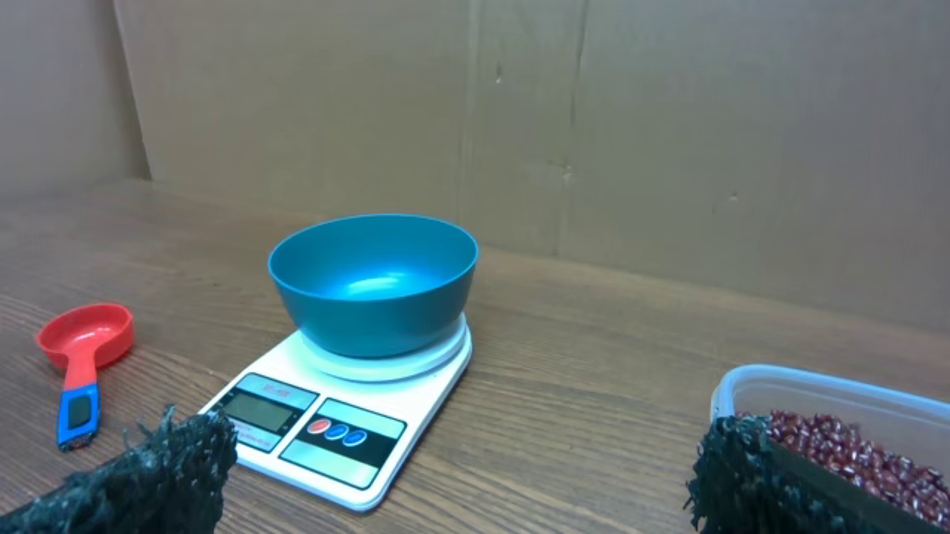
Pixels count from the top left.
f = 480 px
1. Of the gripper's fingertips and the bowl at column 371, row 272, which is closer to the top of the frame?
the bowl at column 371, row 272
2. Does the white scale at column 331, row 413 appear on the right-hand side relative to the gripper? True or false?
false
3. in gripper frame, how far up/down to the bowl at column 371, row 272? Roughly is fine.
down: 13 cm
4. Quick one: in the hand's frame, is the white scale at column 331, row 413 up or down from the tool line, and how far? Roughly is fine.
down: 17 cm
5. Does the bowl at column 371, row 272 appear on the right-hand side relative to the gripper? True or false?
false
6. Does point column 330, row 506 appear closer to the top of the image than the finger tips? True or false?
false
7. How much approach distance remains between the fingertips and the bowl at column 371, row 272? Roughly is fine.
36 cm
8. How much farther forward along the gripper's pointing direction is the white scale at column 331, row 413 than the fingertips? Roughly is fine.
19 cm
